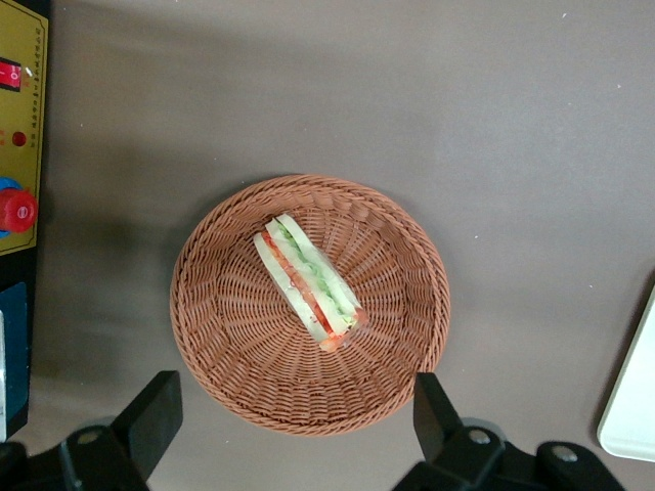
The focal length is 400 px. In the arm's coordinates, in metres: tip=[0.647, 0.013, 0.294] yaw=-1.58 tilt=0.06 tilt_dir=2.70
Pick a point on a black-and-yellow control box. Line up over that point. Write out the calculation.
Black-and-yellow control box: pixel (18, 123)
Going straight down, the gripper lands at: (322, 251)
Gap right in the picture ~ -0.285 m
Gap up in the picture ~ 0.124 m
Picture right, in the arm's axes = (cos(yaw), sin(yaw)) = (cos(-1.58), sin(-1.58)) = (-0.009, -1.000)
Picture up, in the arm's axes = (-sin(yaw), cos(yaw)) = (1.000, -0.009)
Move = gap right * picture right + gap up * picture up = -0.285 * (-0.009, -1.000) + 0.124 * (1.000, -0.009) = (0.127, 0.284) m
New position = tip + move = (0.647, 0.013) + (0.127, 0.284) = (0.774, 0.297) m
Distance to move = sqrt(0.127**2 + 0.284**2) = 0.311 m
Already lined up (within 0.02 m)? 0.311 >= 0.02, so no
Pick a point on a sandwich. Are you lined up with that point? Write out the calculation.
Sandwich: pixel (307, 278)
Going straight down, the gripper lands at: (322, 251)
Gap right in the picture ~ -0.014 m
Gap up in the picture ~ -0.018 m
Picture right, in the arm's axes = (cos(yaw), sin(yaw)) = (cos(-1.58), sin(-1.58)) = (-0.009, -1.000)
Picture up, in the arm's axes = (-sin(yaw), cos(yaw)) = (1.000, -0.009)
Move = gap right * picture right + gap up * picture up = -0.014 * (-0.009, -1.000) + (-0.018) * (1.000, -0.009) = (-0.018, 0.014) m
New position = tip + move = (0.647, 0.013) + (-0.018, 0.014) = (0.629, 0.027) m
Distance to move = sqrt((-0.018)**2 + 0.014**2) = 0.023 m
Lined up (within 0.02 m)? 0.023 >= 0.02, so no
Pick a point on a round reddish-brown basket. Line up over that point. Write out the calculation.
Round reddish-brown basket: pixel (225, 338)
Going straight down, the gripper lands at: (322, 251)
Gap right in the picture ~ -0.119 m
Gap up in the picture ~ -0.116 m
Picture right, in the arm's axes = (cos(yaw), sin(yaw)) = (cos(-1.58), sin(-1.58)) = (-0.009, -1.000)
Picture up, in the arm's axes = (-sin(yaw), cos(yaw)) = (1.000, -0.009)
Move = gap right * picture right + gap up * picture up = -0.119 * (-0.009, -1.000) + (-0.116) * (1.000, -0.009) = (-0.115, 0.120) m
New position = tip + move = (0.647, 0.013) + (-0.115, 0.120) = (0.532, 0.133) m
Distance to move = sqrt((-0.115)**2 + 0.120**2) = 0.166 m
Already lined up (within 0.02 m)? 0.166 >= 0.02, so no
